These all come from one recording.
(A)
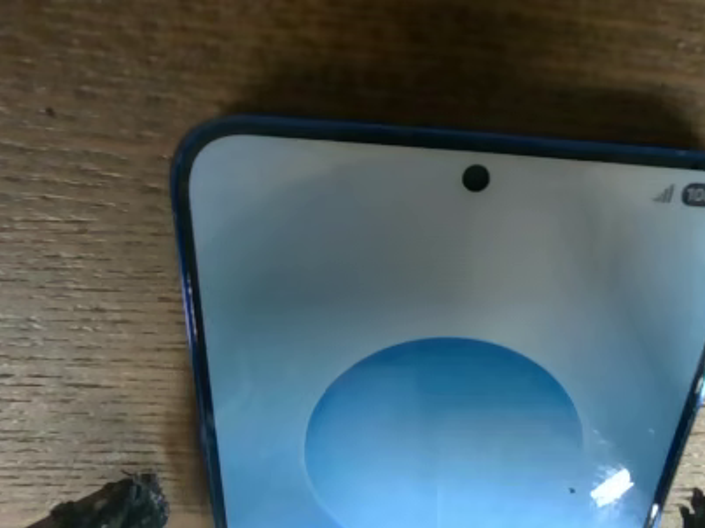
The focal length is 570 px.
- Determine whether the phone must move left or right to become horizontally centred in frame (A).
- left
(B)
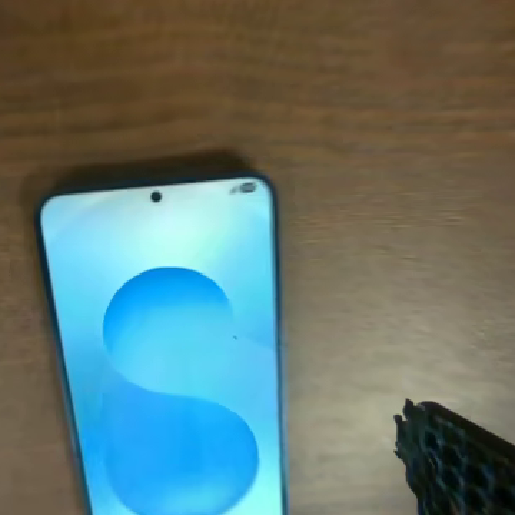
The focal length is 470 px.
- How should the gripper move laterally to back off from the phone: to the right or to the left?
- right
